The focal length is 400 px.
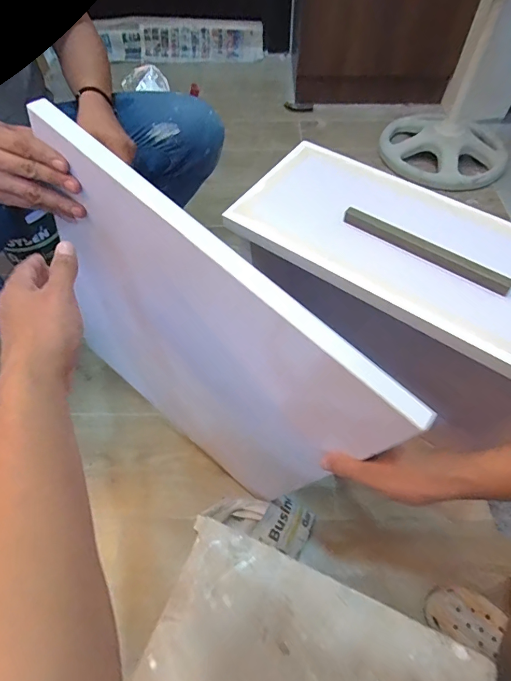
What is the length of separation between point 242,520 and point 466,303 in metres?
0.51

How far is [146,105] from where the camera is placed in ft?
2.33

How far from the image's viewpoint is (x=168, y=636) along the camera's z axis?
0.39 meters

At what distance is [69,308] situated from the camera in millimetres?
329

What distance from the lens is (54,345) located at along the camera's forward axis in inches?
11.87

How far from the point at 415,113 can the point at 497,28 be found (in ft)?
1.29

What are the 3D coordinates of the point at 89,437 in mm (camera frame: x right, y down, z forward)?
(-350, 205, 847)

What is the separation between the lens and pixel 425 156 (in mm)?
1309

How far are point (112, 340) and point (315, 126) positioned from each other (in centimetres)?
121.2

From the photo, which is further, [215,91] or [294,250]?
[215,91]

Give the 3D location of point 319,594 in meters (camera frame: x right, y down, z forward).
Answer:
(0.065, 0.258, 0.409)

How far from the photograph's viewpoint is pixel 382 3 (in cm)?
132.1

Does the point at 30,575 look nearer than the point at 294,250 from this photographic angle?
Yes

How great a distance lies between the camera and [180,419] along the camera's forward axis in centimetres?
75.8

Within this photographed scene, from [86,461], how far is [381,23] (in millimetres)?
1633

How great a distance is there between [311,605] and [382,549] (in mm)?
388

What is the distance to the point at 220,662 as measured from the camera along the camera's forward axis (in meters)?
0.38

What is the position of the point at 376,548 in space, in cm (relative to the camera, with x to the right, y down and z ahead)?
(22.0, 37.8, 73.1)

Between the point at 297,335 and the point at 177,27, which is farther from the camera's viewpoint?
the point at 177,27

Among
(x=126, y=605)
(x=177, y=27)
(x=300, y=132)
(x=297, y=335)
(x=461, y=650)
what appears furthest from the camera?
(x=177, y=27)

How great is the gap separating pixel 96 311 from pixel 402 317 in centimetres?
47.0

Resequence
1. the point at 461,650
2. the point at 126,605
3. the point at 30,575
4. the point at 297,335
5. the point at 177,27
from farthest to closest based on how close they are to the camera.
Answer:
1. the point at 177,27
2. the point at 126,605
3. the point at 461,650
4. the point at 297,335
5. the point at 30,575

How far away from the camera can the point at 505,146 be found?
1345mm
